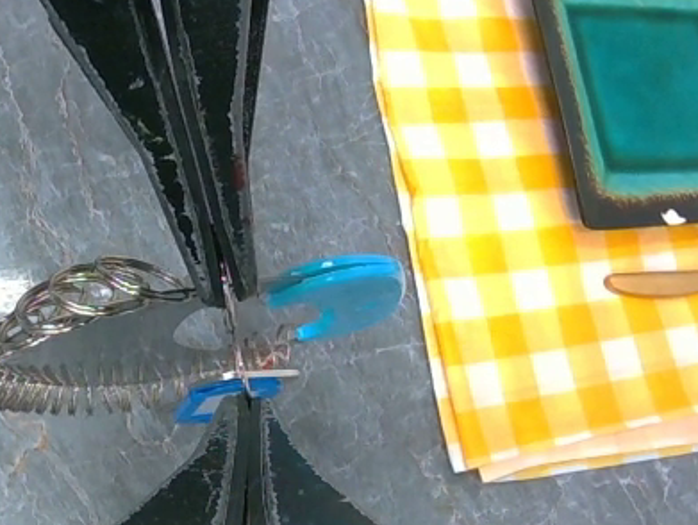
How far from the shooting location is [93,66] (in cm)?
10.9

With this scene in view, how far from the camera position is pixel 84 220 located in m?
0.356

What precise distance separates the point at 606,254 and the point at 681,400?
101 millimetres

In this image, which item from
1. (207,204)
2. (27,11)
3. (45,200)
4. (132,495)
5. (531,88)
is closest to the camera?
(207,204)

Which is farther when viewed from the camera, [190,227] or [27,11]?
[27,11]

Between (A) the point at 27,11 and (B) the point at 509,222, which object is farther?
(B) the point at 509,222

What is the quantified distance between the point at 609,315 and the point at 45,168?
1.138ft

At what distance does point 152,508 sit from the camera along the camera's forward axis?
8.5 centimetres

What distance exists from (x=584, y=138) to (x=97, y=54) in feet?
1.362

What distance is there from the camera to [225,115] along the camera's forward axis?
0.395ft

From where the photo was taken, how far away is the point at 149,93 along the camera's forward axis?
0.115 meters

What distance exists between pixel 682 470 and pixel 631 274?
0.412ft

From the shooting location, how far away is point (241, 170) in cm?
12.8

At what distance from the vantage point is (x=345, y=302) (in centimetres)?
17.9

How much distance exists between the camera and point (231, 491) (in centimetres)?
9.2

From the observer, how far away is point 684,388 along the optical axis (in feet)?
1.505

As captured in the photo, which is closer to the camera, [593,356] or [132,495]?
[132,495]

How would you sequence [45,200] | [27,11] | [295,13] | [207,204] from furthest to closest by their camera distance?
[295,13]
[27,11]
[45,200]
[207,204]

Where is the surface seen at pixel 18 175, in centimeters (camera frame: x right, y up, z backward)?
(-17.2, 4.6, -35.0)

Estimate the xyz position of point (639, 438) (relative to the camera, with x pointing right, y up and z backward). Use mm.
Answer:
(174, -107, -436)

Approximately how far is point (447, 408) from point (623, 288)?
152 millimetres

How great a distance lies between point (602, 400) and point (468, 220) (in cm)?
13.5

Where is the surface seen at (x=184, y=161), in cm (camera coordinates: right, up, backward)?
(-3.0, 1.8, -12.4)
